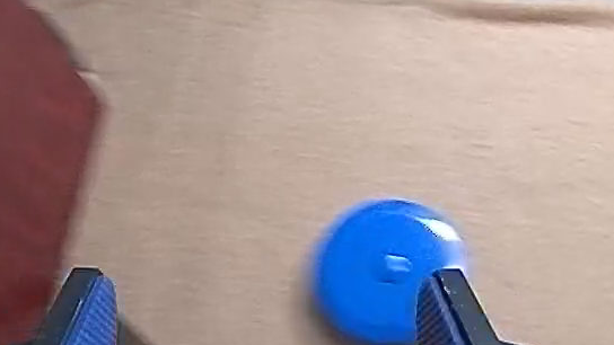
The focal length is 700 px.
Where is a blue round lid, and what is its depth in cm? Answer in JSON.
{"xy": [370, 270], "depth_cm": 22.1}
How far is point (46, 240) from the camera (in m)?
0.247
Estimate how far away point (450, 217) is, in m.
0.238
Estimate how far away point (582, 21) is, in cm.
26.5
